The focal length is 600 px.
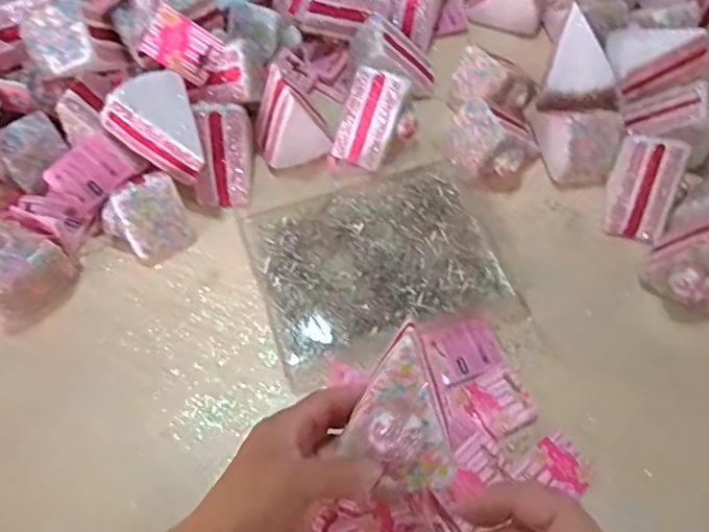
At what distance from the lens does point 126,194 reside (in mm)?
506

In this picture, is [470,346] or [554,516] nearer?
[554,516]

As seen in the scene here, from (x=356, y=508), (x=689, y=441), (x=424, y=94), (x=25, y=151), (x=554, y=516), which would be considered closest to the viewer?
(x=554, y=516)

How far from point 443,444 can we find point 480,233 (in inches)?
10.53

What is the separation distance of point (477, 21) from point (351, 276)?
0.35 metres

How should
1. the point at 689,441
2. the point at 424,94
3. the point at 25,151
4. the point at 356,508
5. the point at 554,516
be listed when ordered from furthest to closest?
the point at 424,94, the point at 25,151, the point at 689,441, the point at 356,508, the point at 554,516

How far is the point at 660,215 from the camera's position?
54.5 centimetres

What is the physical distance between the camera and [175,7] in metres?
0.53

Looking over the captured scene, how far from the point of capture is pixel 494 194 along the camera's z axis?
584 millimetres

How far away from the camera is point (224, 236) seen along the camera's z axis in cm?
54.7

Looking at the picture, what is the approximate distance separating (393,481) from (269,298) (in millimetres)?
231

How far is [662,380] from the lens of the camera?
1.667 feet

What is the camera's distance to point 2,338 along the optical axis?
0.51 metres

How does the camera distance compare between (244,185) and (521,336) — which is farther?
(244,185)

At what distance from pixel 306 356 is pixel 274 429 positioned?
167mm

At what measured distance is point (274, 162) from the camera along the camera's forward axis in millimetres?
579

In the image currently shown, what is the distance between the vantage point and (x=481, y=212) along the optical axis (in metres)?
0.57

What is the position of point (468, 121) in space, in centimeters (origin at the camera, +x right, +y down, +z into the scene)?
(10.5, -13.3, 55.7)

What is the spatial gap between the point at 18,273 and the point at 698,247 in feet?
1.77

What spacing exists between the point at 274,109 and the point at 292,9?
0.572 ft

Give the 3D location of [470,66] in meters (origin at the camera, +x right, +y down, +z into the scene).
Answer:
(0.113, -0.194, 0.586)

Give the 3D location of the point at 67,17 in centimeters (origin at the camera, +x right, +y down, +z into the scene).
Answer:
(-23.9, -20.7, 50.3)
